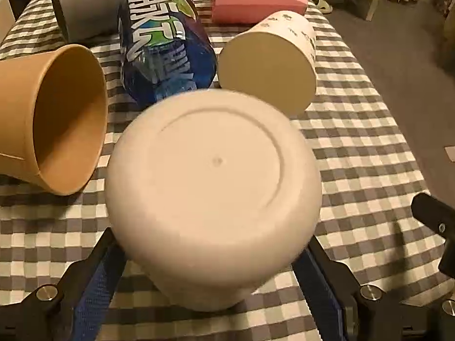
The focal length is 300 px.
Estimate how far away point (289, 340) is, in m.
0.14
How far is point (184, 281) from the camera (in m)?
0.08
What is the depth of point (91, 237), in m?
0.17
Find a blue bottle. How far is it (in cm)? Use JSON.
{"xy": [162, 51], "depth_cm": 17.9}
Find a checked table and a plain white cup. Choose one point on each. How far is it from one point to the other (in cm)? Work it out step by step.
Checked table: pixel (361, 164), depth ≈ 21.0 cm
Plain white cup: pixel (213, 193), depth ≈ 8.1 cm
Offset in the image plane ≈ 11.6 cm
Depth offset = 21.0 - 8.1 = 12.9 cm
Straight-line distance = sqrt(offset in the image plane^2 + depth offset^2) = sqrt(11.6^2 + 12.9^2) = 17.3 cm
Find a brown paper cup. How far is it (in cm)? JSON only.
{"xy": [32, 115], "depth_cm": 12.5}
